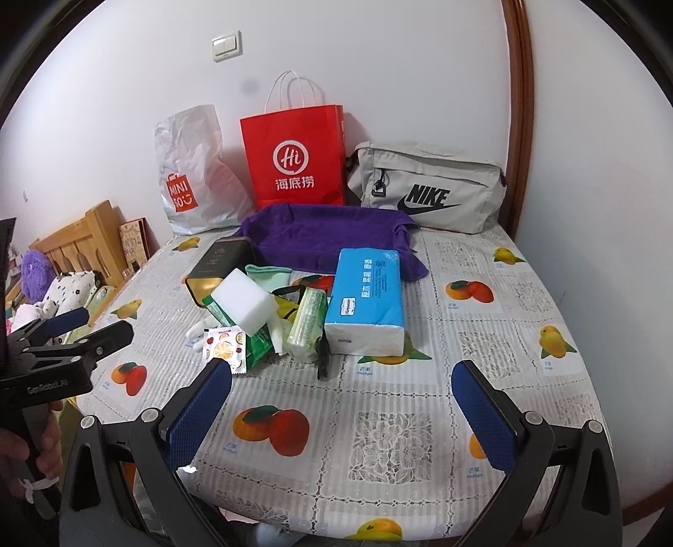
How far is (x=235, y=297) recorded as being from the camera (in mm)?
282

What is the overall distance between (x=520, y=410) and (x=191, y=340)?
44.1 centimetres

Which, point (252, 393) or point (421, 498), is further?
point (252, 393)

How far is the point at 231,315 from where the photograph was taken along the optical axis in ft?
0.884

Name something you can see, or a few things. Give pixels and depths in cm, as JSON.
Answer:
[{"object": "black clip", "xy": [323, 356], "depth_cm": 29.6}]

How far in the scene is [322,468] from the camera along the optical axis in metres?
0.199

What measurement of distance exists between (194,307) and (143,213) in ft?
2.340

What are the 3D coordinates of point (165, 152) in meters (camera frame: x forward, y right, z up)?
(0.443, -0.415, 0.314)

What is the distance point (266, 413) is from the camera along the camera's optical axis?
24.7 cm

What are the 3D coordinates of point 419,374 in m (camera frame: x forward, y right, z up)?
(0.276, 0.089, -0.101)

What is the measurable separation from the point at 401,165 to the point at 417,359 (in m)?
0.409

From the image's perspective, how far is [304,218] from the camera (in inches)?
23.82

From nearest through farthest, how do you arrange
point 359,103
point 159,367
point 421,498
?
point 421,498, point 159,367, point 359,103

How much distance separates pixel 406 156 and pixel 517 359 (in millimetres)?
451

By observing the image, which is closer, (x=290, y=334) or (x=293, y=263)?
(x=290, y=334)

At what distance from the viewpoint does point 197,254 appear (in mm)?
529

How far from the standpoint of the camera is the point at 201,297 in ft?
1.234

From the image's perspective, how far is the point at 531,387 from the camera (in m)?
0.236
